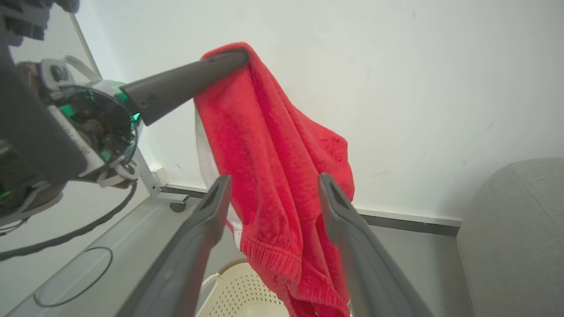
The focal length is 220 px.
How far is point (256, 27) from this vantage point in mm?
535

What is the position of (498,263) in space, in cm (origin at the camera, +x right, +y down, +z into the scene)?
(33.2, 13.6, 31.8)

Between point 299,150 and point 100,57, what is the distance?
95.4cm

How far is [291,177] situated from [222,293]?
46.8 centimetres

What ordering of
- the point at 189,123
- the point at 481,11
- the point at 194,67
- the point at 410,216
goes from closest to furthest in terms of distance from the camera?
the point at 194,67, the point at 481,11, the point at 410,216, the point at 189,123

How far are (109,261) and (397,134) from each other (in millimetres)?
1018

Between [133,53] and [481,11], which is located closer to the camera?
[481,11]

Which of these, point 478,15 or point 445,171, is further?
point 445,171

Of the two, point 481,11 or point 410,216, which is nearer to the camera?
point 481,11

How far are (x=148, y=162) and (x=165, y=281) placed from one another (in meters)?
1.07

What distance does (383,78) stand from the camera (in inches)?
19.14

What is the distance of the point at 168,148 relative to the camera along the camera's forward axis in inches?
35.03

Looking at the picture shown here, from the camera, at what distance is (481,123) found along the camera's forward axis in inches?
17.92

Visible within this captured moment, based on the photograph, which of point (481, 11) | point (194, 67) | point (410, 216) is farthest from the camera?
point (410, 216)

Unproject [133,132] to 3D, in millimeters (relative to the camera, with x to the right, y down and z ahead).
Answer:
(-83, -24, 118)

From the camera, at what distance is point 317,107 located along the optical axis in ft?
1.90

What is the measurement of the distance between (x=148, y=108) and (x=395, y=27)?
50.8 centimetres

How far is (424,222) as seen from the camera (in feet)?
2.04

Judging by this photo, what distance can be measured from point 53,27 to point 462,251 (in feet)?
4.02

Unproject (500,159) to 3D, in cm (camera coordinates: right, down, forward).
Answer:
(49.6, -3.6, 47.5)

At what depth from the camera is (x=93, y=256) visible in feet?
2.52

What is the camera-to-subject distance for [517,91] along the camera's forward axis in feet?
1.32

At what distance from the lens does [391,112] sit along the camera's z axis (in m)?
0.52
